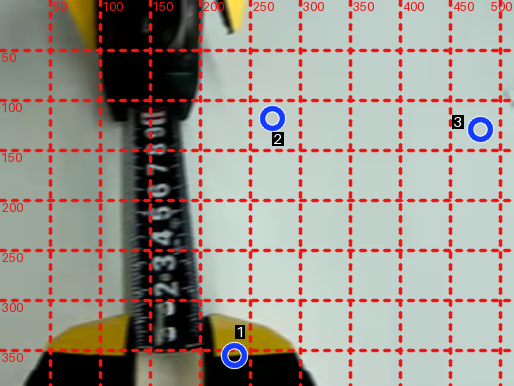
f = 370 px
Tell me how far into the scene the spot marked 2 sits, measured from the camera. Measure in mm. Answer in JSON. {"estimate_mm": 185}
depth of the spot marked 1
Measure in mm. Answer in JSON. {"estimate_mm": 87}
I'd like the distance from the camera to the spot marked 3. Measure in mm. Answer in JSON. {"estimate_mm": 224}
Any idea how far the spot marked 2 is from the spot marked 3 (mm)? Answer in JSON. {"estimate_mm": 159}
